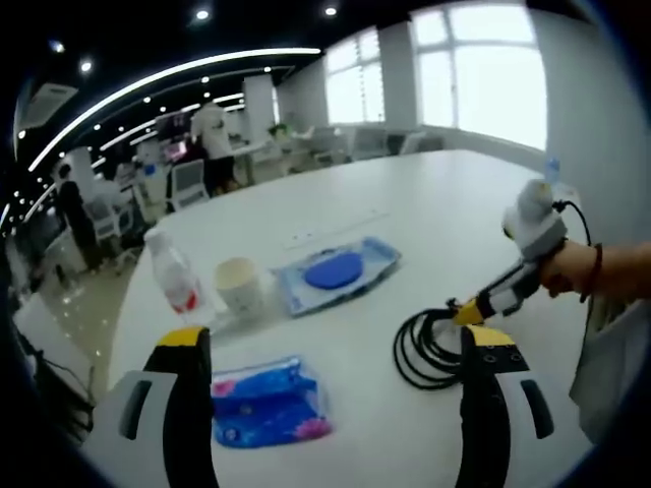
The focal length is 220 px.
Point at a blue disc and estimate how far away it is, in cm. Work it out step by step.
Location: (333, 273)
Edge pixels: (308, 284), (361, 262)
Size in pixels = √((361 − 308)² + (284 − 262)²) = 57 px
Real size ≈ 10.0 cm
Distance from the camera = focal length × real size / size in pixels = 220 × 10.0 / 57 = 38.6 cm
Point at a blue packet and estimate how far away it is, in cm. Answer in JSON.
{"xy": [270, 404], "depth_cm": 16.5}
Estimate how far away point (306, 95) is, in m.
4.479
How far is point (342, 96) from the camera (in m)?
3.531
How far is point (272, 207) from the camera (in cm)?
67.5
